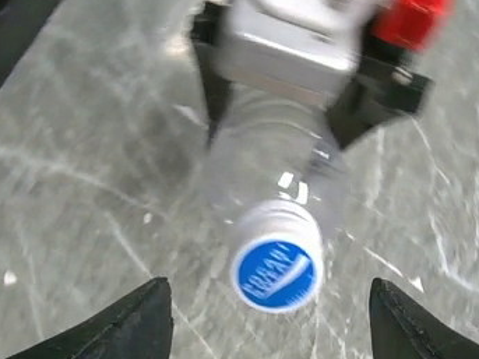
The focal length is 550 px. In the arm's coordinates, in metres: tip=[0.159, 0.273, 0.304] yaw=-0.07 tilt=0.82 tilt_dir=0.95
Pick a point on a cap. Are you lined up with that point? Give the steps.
Cap: pixel (279, 249)
Where the gripper would land, going straight down: (234, 270)
Error right in the picture ≈ 0.013 m
Error up in the picture ≈ 0.006 m
Picture right, in the arm's axes = (cos(yaw), sin(yaw)) = (cos(-0.07), sin(-0.07)) = (0.998, -0.070)
Picture up, in the arm's axes = (-sin(yaw), cos(yaw)) = (0.070, 0.998)
Move = error right × picture right + error up × picture up = 0.013 × (0.998, -0.070) + 0.006 × (0.070, 0.998) = (0.013, 0.005) m
New position = tip + move = (0.159, 0.273) + (0.013, 0.005) = (0.172, 0.278) m
Distance to move = √(0.013² + 0.005²) = 0.014 m
Lined up (within 0.02 m)? 0.014 < 0.02, so yes
